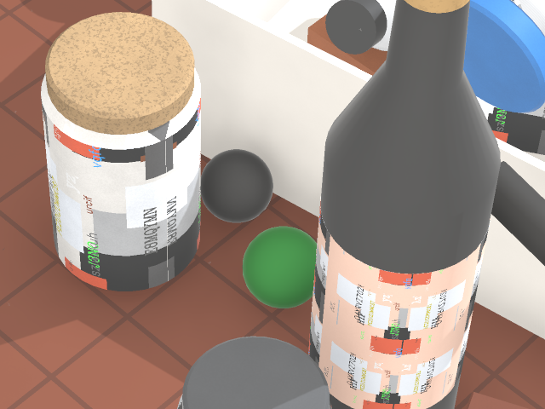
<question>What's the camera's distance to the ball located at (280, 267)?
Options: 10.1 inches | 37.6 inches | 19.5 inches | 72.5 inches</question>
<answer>37.6 inches</answer>
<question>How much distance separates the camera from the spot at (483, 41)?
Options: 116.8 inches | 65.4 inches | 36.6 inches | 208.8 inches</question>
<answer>36.6 inches</answer>
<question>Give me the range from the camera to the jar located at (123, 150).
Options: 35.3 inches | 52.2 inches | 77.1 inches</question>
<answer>35.3 inches</answer>
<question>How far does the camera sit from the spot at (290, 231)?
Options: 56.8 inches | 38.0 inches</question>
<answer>38.0 inches</answer>
